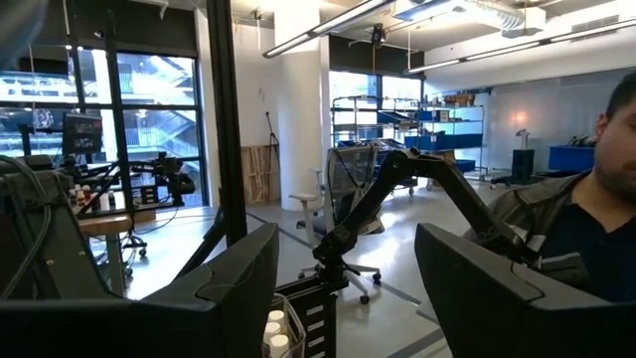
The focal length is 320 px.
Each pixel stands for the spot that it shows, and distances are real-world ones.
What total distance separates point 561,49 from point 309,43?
368.5 centimetres

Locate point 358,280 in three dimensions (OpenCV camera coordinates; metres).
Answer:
(0.295, 0.765, 2.493)

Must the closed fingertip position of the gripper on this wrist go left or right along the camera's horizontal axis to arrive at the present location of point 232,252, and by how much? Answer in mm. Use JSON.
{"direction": "left", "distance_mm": 32}

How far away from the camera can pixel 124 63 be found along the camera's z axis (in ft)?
13.668

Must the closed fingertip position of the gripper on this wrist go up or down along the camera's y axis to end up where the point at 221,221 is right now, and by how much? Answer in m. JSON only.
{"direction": "down", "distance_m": 0.058}

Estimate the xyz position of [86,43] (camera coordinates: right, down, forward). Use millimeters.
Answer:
(-2759, -1642, 3768)

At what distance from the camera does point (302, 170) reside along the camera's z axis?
4661 mm

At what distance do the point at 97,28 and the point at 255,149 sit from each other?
8.083 ft

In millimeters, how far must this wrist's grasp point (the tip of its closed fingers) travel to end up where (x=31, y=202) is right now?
343

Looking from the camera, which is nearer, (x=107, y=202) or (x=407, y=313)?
(x=107, y=202)

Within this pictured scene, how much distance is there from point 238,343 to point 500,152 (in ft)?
20.162

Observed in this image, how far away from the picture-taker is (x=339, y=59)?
5.230 meters

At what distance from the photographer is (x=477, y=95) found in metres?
5.520

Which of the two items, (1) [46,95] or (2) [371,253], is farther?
(1) [46,95]

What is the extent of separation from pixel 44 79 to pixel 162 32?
57.36 inches

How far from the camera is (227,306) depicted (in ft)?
0.202

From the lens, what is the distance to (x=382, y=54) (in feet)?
18.277

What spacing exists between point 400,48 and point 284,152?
9.656 feet

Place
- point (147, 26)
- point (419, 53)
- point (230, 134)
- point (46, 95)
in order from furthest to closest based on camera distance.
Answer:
point (419, 53) > point (147, 26) > point (46, 95) > point (230, 134)

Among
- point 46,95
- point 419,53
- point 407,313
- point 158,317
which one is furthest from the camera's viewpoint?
point 419,53

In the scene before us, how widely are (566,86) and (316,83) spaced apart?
12.251ft

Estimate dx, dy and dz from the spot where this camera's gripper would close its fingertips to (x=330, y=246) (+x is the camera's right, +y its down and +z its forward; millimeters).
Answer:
(15, 139, 687)

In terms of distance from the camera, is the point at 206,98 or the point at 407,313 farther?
the point at 206,98

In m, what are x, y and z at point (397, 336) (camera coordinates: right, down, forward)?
(0.464, 0.919, 1.907)

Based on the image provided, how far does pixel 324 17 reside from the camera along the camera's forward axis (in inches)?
162.63

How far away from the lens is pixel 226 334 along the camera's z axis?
6.2 cm

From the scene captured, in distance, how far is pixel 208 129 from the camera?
465.9cm
